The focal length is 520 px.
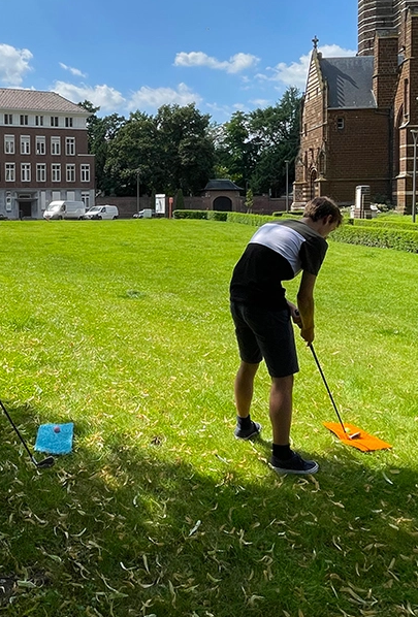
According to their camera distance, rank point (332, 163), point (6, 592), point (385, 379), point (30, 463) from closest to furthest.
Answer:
point (6, 592) → point (30, 463) → point (385, 379) → point (332, 163)

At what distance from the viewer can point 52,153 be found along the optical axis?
58.2 metres

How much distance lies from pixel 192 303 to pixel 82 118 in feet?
186

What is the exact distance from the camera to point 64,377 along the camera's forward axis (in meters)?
5.65

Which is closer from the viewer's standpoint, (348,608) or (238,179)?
(348,608)

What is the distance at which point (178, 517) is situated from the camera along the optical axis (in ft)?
11.5

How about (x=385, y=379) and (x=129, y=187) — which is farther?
(x=129, y=187)

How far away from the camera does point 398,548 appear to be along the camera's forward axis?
3457mm

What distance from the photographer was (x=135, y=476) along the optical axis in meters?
3.92

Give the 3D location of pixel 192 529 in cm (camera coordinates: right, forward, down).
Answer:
(-13, 340, 129)

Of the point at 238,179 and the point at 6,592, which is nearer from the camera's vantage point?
the point at 6,592

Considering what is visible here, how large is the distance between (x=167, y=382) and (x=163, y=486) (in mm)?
1908

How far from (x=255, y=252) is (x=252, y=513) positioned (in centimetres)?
168

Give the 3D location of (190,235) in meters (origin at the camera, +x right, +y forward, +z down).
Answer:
(-0.94, 24.37, -3.52)

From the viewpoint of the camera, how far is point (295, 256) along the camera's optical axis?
370 centimetres

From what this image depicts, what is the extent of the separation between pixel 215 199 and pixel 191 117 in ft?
36.1

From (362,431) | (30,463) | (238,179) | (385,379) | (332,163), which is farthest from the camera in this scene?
(238,179)

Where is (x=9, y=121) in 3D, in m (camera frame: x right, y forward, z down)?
(-22.93, 55.55, -21.65)

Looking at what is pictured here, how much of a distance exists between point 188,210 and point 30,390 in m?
39.6

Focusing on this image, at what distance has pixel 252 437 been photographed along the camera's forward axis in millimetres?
4596

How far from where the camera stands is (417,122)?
32576mm

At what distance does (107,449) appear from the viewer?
4248 millimetres

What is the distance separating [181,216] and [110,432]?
135 ft
